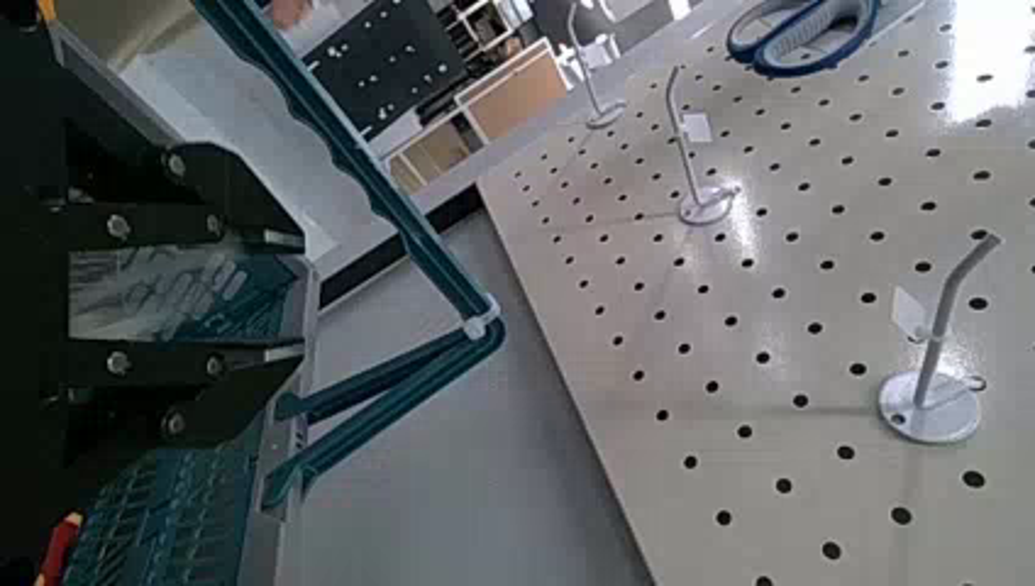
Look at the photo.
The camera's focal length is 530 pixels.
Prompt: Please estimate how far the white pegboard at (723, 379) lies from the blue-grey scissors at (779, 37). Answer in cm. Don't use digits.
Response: Eighteen centimetres.

